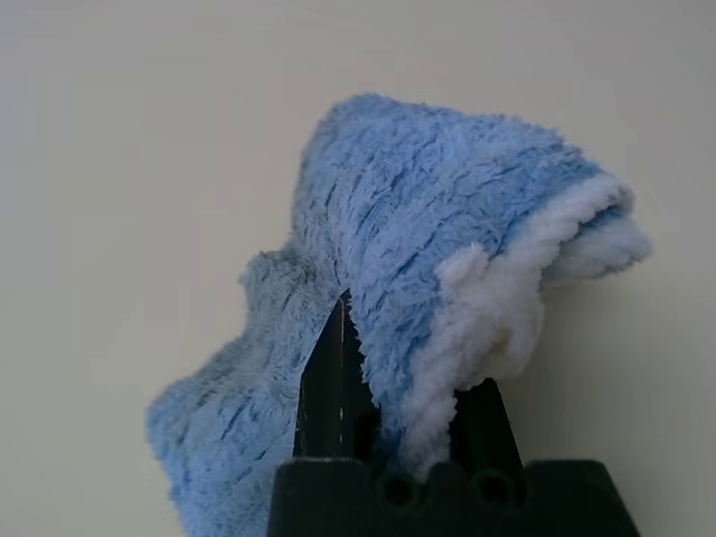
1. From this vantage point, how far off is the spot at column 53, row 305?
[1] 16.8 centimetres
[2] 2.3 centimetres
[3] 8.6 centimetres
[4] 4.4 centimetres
[1] 16.8 centimetres
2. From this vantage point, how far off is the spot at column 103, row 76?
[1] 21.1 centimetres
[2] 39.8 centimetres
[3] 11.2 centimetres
[1] 21.1 centimetres
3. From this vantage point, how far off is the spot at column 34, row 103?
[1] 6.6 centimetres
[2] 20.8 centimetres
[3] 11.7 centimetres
[2] 20.8 centimetres
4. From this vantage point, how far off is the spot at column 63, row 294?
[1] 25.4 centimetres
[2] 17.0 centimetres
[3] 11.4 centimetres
[2] 17.0 centimetres
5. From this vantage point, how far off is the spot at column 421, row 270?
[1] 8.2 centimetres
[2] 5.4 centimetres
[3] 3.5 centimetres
[1] 8.2 centimetres
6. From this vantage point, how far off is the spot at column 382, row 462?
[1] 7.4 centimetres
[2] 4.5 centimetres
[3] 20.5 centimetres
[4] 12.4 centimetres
[1] 7.4 centimetres
